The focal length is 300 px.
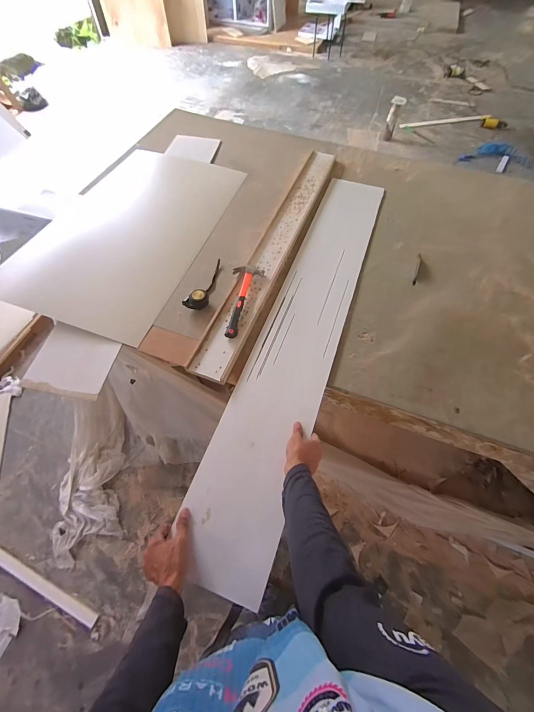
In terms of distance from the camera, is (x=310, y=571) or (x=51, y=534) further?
(x=51, y=534)

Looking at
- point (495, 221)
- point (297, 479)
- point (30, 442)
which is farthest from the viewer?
point (30, 442)

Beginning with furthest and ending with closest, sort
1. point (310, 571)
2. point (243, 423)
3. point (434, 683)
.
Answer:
point (243, 423), point (310, 571), point (434, 683)

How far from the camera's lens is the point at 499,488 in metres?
1.274

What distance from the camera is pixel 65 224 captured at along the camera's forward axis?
1.022m

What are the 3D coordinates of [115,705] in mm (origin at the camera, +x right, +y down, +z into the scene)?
(-188, 434, 378)

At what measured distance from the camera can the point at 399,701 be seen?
8.76 inches

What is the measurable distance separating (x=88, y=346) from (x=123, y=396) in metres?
0.559

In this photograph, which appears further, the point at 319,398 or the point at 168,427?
the point at 168,427

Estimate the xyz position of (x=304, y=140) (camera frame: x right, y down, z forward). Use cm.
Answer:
(17.1, -99.1, 139.8)

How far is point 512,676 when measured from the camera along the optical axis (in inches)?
39.90

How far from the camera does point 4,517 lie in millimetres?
1275

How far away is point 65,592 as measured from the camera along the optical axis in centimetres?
116.1

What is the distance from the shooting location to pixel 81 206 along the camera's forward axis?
108.0 centimetres

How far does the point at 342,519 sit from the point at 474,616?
1.770 ft

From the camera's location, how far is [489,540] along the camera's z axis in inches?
47.55

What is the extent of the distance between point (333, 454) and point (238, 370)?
76.3cm

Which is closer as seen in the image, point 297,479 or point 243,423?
point 297,479

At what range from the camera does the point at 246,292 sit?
0.906 m

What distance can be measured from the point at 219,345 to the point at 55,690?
132.8cm

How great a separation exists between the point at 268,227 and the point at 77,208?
2.204 ft

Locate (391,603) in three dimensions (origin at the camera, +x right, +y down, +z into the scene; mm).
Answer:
(465, 924, 1132)

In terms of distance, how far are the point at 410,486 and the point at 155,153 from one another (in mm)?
1734
